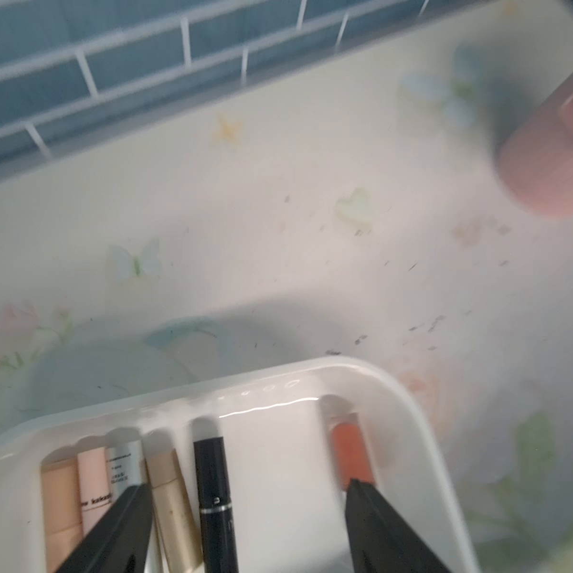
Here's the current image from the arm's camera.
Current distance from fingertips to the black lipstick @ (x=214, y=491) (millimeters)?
111 mm

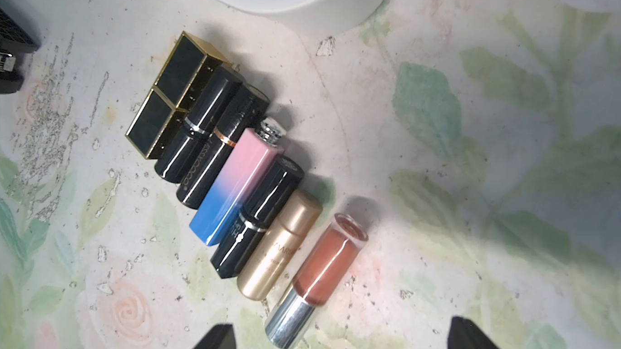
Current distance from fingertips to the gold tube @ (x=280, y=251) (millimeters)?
81 mm

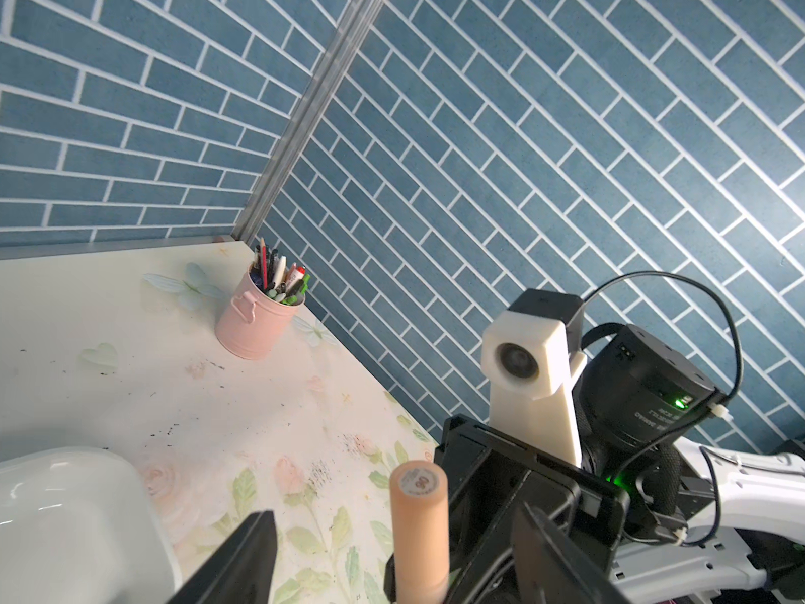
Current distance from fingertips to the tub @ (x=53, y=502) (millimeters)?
353 mm

